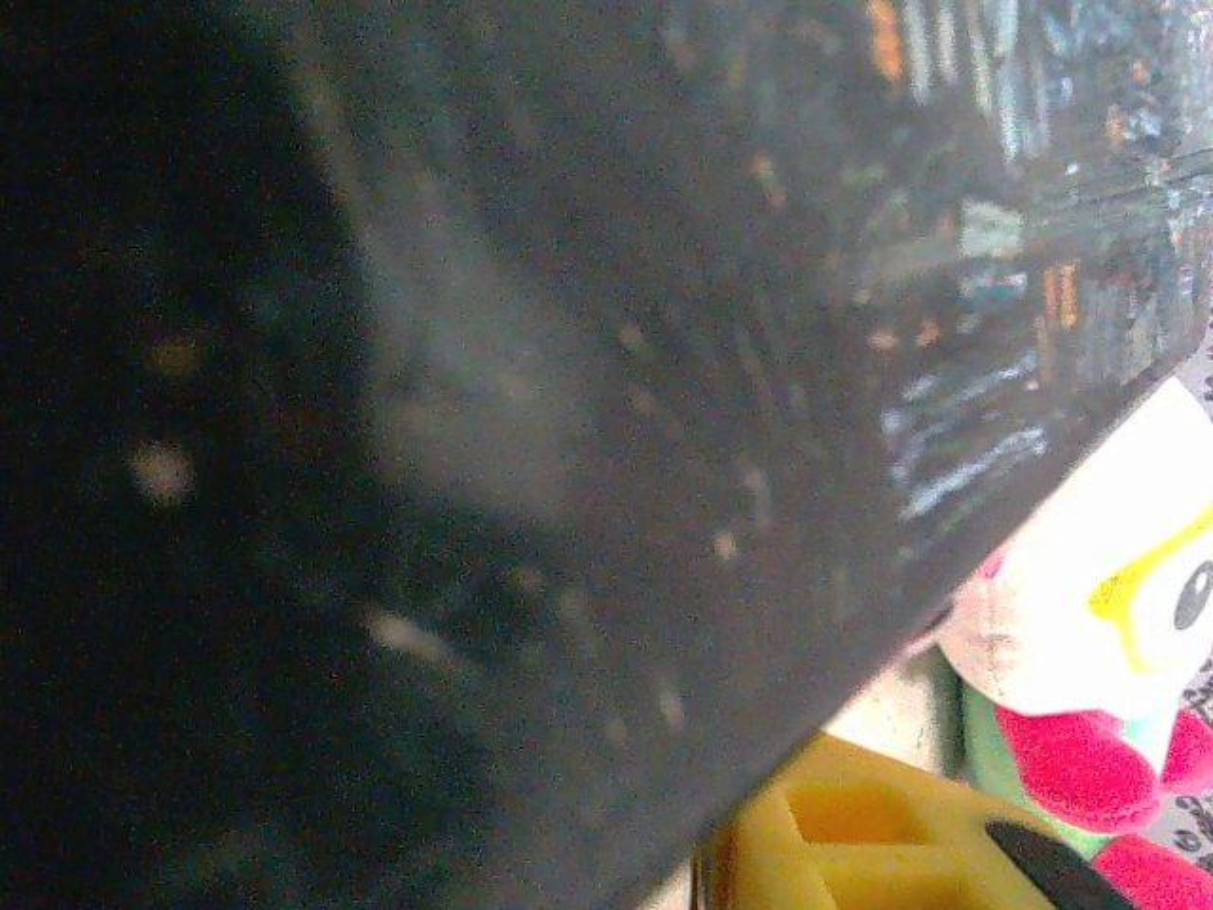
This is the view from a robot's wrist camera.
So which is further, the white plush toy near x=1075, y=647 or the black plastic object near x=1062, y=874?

The white plush toy

